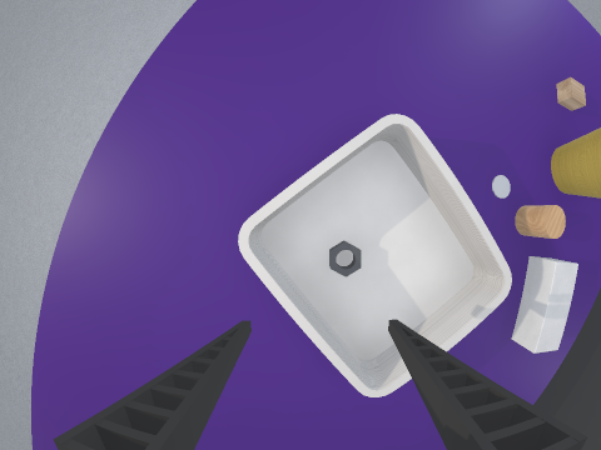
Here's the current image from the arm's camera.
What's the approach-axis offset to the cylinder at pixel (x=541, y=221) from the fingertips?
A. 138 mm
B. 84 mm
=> B
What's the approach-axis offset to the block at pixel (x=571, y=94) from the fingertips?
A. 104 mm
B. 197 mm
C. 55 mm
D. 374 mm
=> A
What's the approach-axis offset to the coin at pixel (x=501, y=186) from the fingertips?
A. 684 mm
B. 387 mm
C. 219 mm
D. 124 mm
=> D
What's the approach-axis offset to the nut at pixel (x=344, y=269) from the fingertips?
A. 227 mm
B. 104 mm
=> B
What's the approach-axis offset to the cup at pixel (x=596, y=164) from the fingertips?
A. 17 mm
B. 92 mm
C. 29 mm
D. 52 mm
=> D
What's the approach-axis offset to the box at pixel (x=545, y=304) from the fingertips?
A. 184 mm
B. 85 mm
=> B
